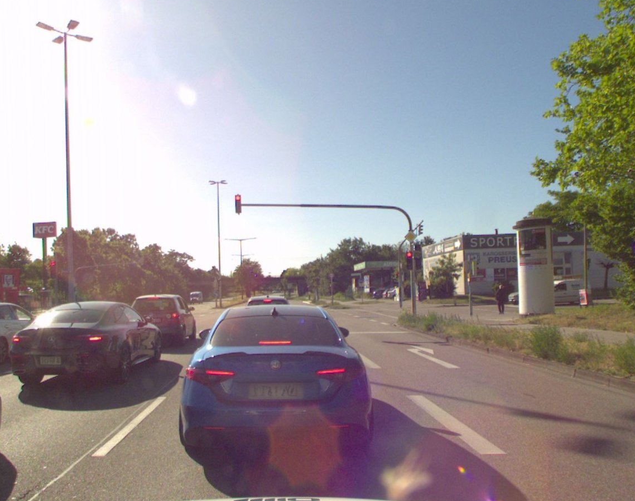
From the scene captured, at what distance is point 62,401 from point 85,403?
389mm

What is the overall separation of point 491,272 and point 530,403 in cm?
5134

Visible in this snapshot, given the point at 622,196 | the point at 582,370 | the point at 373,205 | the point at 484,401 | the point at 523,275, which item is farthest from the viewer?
the point at 373,205

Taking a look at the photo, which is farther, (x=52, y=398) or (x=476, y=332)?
(x=476, y=332)

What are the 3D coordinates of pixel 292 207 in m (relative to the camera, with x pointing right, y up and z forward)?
(-1.30, 1.93, 25.10)

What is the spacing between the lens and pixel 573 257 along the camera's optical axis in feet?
189

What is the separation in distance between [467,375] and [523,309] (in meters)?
14.6

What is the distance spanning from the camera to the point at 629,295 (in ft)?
55.6

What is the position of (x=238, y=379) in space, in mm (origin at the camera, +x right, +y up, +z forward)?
(-716, -1115, 4626)

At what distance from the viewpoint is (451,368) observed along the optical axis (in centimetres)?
1115

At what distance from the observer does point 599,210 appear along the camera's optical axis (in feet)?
55.2

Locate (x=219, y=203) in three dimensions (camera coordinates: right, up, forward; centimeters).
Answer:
(-1163, 528, 6150)

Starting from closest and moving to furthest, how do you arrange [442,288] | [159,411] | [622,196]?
[159,411] → [622,196] → [442,288]

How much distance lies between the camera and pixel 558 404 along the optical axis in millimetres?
7483

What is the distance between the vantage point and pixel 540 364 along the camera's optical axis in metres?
11.4

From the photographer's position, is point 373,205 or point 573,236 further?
point 573,236

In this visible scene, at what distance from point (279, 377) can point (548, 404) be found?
455cm

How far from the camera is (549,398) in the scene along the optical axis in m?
7.92

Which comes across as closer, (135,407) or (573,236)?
(135,407)

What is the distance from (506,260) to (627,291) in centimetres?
4033

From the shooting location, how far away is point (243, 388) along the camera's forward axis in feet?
15.0

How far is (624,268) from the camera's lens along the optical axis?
1680cm

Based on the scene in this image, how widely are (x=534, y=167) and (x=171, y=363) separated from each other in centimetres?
2111
